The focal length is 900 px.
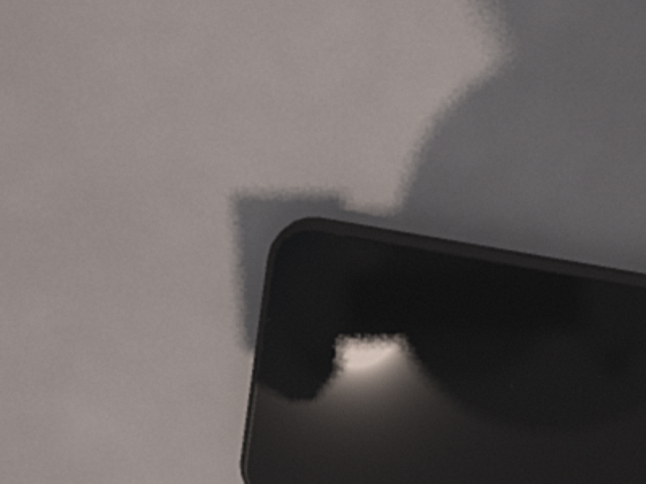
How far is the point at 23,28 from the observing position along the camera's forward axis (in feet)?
0.679

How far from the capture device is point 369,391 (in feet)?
0.675

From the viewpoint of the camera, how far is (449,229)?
203 mm

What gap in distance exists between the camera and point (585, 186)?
0.642ft

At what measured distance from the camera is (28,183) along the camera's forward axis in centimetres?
21.5

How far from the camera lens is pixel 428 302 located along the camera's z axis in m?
0.199

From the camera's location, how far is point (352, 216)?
0.674ft

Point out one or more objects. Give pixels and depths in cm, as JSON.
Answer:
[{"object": "phone", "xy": [562, 404], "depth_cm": 20.0}]

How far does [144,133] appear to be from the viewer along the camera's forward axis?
0.683ft
